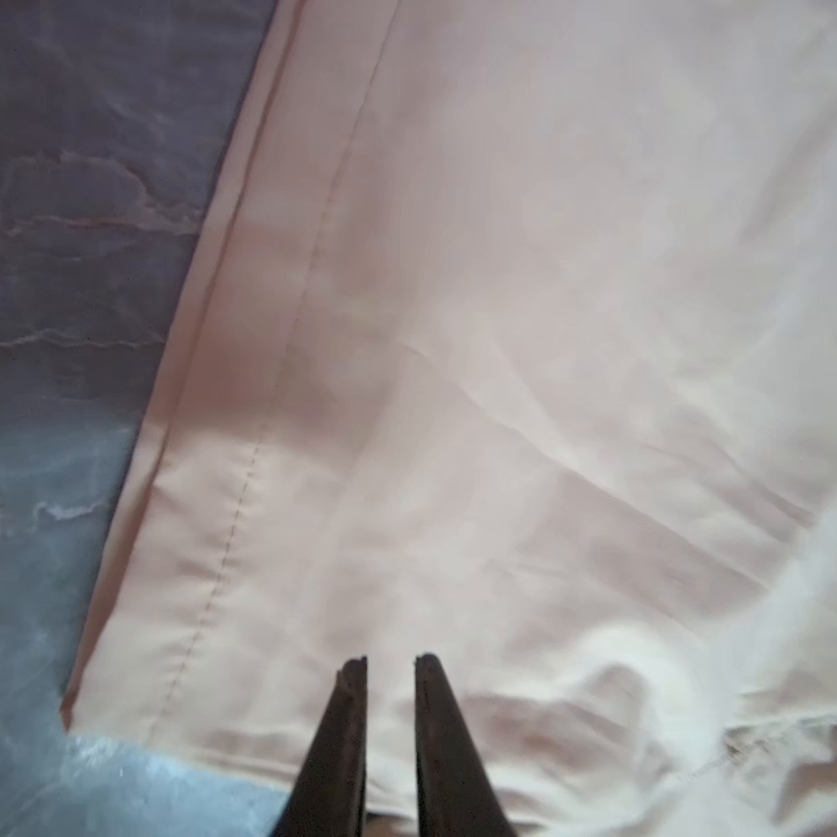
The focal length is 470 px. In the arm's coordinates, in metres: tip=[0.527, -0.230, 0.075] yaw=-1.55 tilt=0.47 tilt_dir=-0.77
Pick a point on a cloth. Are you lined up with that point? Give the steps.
Cloth: pixel (524, 363)
Spot straight below the gripper: (326, 566)
Error right in the image ≈ 0.067 m
Error up in the image ≈ 0.058 m
Image right, in the arm's axes = (cos(yaw), sin(yaw)) = (cos(-1.55), sin(-1.55)) = (0.021, -1.000)
Image up, in the arm's axes = (-sin(yaw), cos(yaw)) = (1.000, 0.021)
Move = error right × image right + error up × image up = 0.067 × (0.021, -1.000) + 0.058 × (1.000, 0.021) = (0.059, -0.066) m
Target = tip + move = (0.527, -0.230) + (0.059, -0.066) = (0.586, -0.296) m
Distance to move = √(0.059² + (-0.066)²) = 0.089 m
Lined up (within 0.02 m)? 0.089 ≥ 0.02, so no
